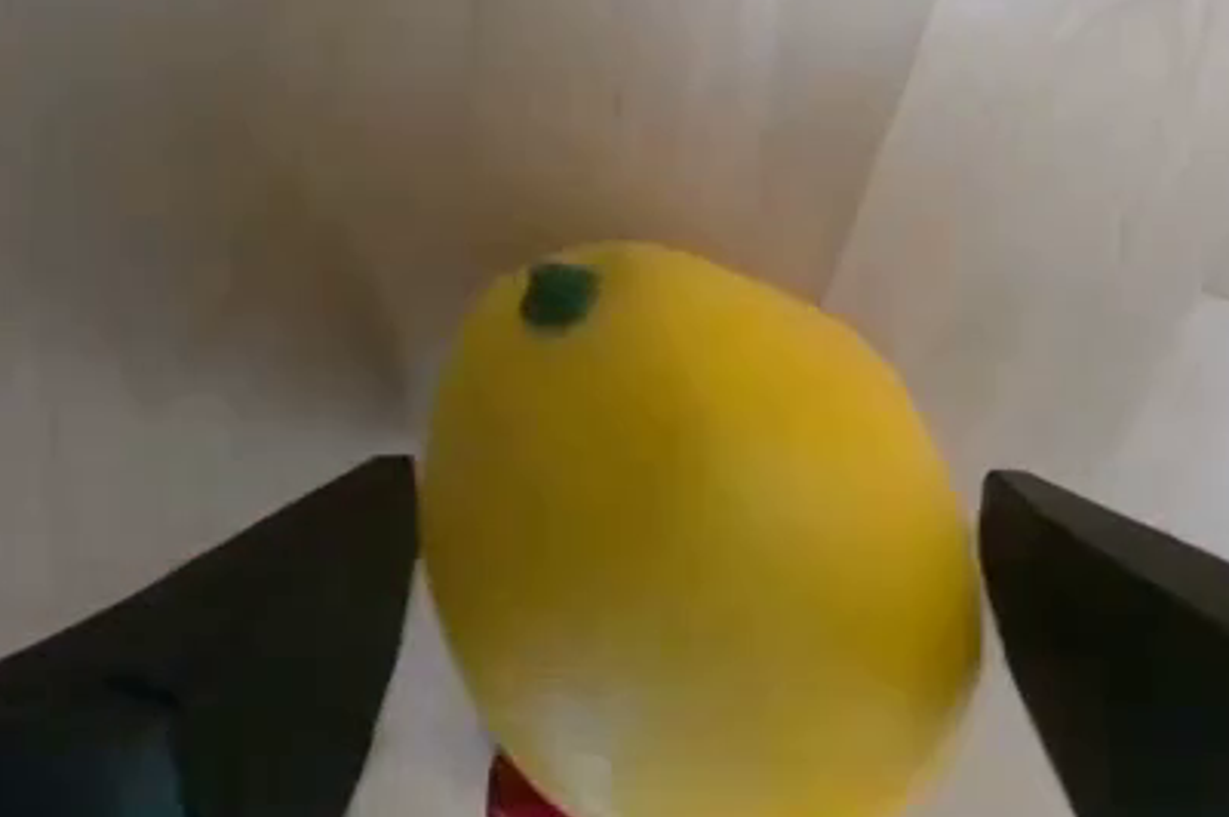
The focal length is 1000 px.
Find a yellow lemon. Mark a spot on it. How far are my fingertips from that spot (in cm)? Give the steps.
Where the fingertips would meet: pixel (712, 504), depth: about 10.9 cm
Yellow lemon: pixel (695, 557), depth: about 8.0 cm
Forward = object depth - fingertip depth = 8.0 - 10.9 = -2.9 cm
Right of the fingertips: about -0.4 cm
Down from the fingertips: about -0.1 cm
Distance = sqrt(forward^2 + right^2 + down^2) = sqrt((-2.9)^2 + (-0.4)^2 + (-0.1)^2) = 2.9 cm
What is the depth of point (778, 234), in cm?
11.7
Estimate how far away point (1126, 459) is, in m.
0.135
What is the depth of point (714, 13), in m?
0.106
